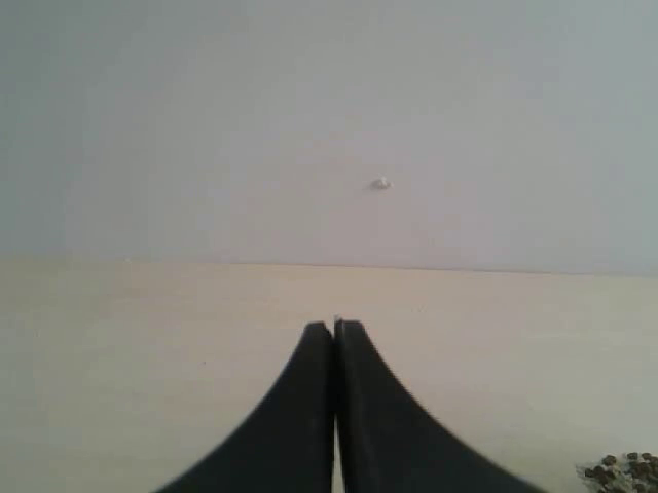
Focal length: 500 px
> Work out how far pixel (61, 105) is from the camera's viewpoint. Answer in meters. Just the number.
0.615
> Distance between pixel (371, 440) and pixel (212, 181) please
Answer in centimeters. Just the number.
61.8
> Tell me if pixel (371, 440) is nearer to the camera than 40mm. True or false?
False.
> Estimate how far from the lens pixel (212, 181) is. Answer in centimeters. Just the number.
66.2
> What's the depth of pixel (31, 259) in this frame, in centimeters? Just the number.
67.8
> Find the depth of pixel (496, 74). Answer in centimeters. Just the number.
62.3
